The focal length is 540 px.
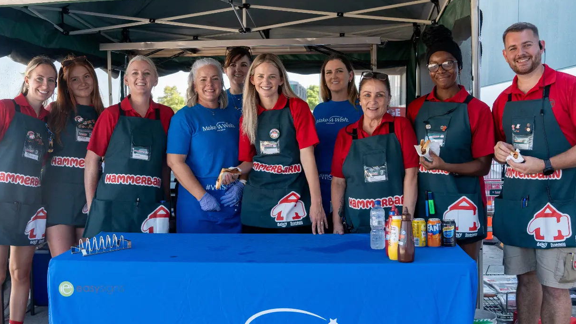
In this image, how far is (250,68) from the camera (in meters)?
3.01

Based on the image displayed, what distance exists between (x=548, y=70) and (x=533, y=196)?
0.63 m

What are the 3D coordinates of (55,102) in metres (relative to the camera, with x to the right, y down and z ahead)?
(-1.45, -0.37, 3.34)

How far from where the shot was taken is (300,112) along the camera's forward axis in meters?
3.00

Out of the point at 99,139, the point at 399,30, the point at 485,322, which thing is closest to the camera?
the point at 485,322

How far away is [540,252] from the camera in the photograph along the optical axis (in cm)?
271

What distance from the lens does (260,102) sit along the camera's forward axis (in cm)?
307

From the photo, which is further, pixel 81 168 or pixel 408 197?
pixel 81 168

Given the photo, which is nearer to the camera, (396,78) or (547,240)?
(547,240)

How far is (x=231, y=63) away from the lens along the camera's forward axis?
11.9 feet

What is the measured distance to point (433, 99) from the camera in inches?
119

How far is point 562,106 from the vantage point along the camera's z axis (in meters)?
2.65

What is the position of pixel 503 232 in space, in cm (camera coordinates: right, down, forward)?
(112, 37, 279)

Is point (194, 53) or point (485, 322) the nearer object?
point (485, 322)

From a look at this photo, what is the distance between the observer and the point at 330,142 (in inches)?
139

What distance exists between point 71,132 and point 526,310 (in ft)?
9.39

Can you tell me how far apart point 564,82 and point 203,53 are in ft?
16.2

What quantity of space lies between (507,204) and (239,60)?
1924 mm

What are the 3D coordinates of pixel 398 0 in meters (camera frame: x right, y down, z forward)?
(1.06, -1.54, 5.20)

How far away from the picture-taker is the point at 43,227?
10.6 feet

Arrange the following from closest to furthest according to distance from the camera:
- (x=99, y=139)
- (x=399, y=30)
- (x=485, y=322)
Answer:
(x=485, y=322) < (x=99, y=139) < (x=399, y=30)

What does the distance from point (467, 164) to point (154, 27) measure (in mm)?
4400

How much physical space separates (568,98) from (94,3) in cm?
424
